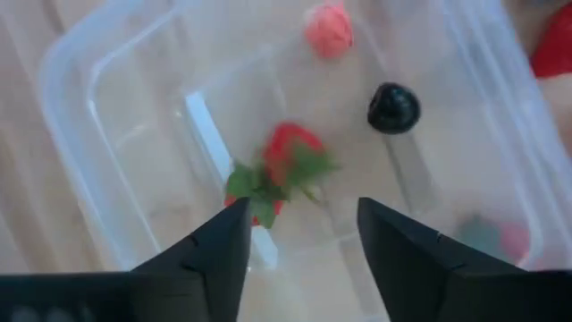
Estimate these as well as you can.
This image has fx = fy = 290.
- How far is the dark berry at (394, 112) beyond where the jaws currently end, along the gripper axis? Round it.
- Moving straight along its axis, the tool tip reaches the level of the dark berry at (394, 112) after 0.05 m.
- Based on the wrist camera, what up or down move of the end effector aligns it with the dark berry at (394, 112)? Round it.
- Viewed through the wrist-mounted camera, the dark berry at (394, 112) is displaced vertically from the gripper's boresight by 0.03 m up.
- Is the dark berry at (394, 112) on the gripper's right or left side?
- Relative to the gripper, the dark berry at (394, 112) is on the right.
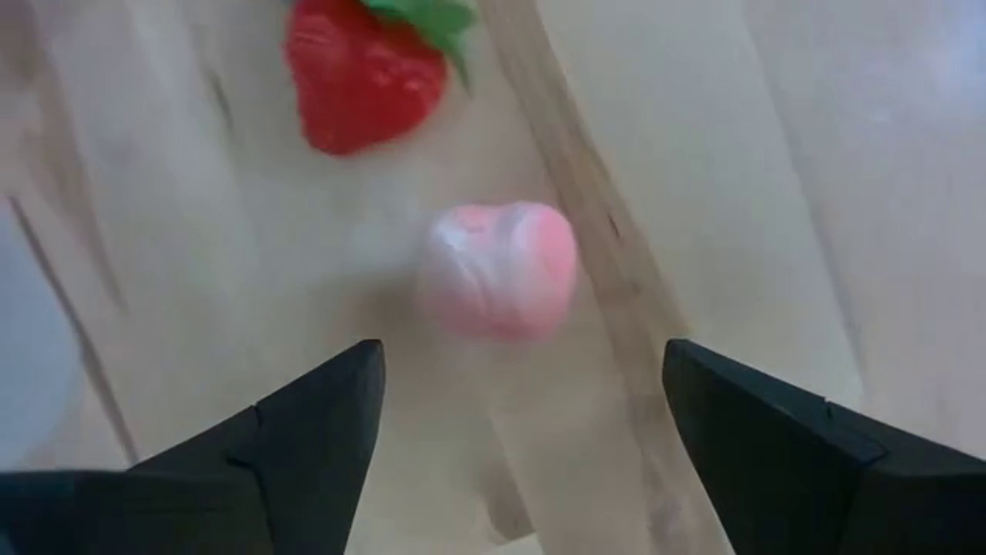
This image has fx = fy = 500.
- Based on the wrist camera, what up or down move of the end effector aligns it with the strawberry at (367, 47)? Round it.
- Viewed through the wrist-mounted camera, the strawberry at (367, 47) is displaced vertically from the gripper's boresight by 0.06 m up.
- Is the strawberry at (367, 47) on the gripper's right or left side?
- Relative to the gripper, the strawberry at (367, 47) is on the left.
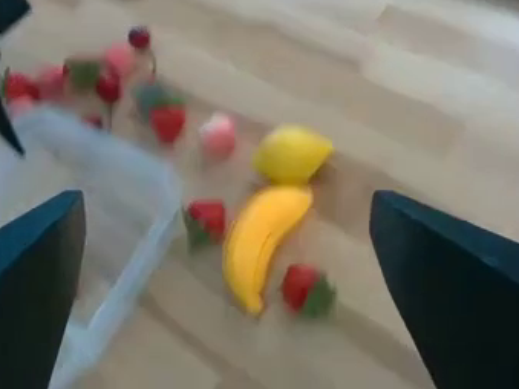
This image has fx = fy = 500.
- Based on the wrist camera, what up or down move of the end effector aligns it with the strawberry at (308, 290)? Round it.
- Viewed through the wrist-mounted camera, the strawberry at (308, 290) is displaced vertically from the gripper's boresight by 0.16 m down.
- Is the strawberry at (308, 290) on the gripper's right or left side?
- Relative to the gripper, the strawberry at (308, 290) is on the right.
